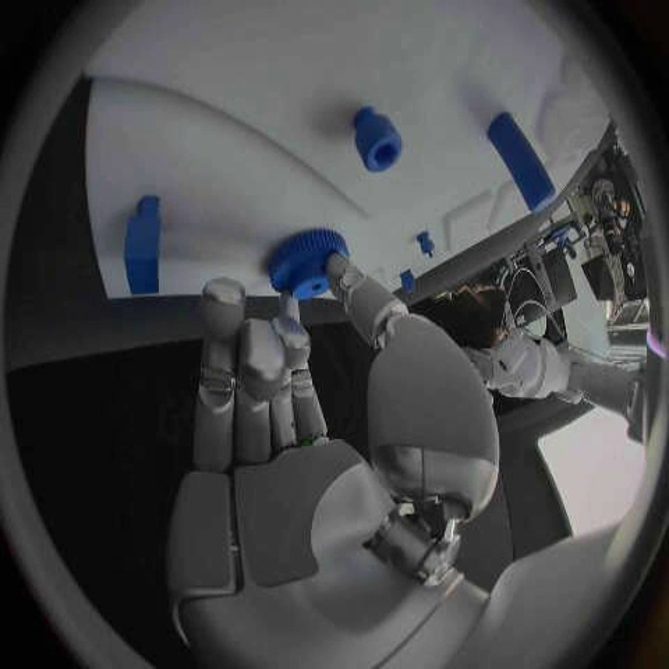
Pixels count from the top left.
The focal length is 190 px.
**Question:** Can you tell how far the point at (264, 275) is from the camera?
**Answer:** 14.4 centimeters

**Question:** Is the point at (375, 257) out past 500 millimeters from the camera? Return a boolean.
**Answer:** false

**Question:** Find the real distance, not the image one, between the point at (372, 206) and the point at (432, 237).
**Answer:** 13.0 centimeters

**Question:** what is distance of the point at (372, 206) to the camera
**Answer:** 9.8 centimeters

